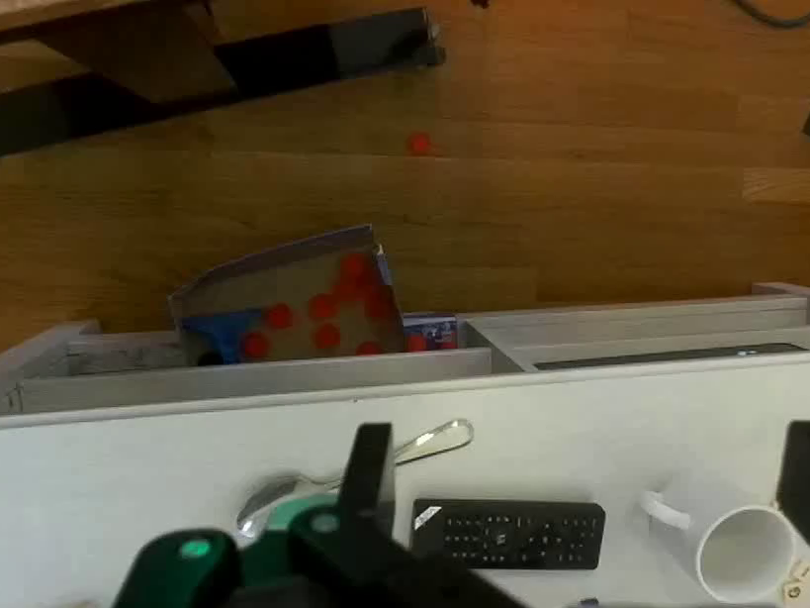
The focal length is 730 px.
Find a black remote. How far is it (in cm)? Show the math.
Location: (493, 533)
Opposite edges: (412, 532), (601, 537)
Size in the image = √((601 − 412)² + (537 − 532)²) = 189 px
Actual size ≈ 15.8 cm
Distance from the camera = focal length × actual size / size in the image = 730 × 15.8 / 189 = 61.0 cm
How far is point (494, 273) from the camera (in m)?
1.209
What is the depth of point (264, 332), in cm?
104.4
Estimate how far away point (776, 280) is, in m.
1.326
